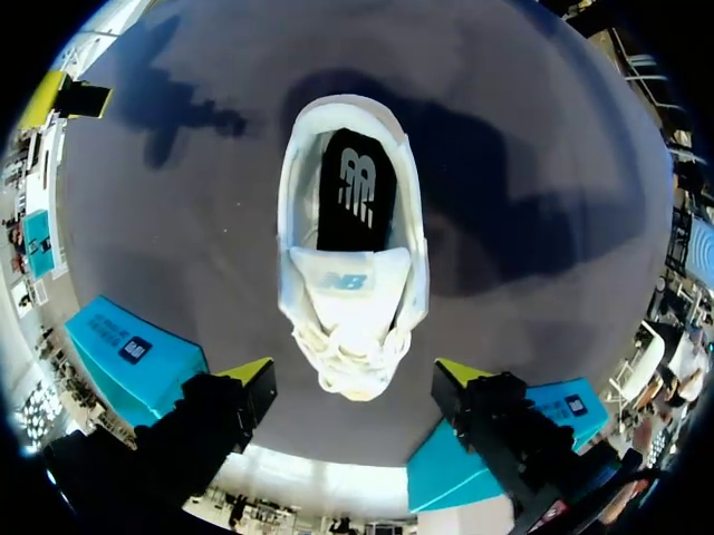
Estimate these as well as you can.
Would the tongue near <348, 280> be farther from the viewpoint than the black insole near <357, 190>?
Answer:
Nope.
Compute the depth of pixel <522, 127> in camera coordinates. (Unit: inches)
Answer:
6.5 inches.
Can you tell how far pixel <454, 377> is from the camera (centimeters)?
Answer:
8.4 centimeters.
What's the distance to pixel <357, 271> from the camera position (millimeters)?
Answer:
127 millimeters.
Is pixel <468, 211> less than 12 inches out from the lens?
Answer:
Yep.
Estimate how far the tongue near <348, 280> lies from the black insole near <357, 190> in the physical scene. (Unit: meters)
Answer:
0.076 meters.
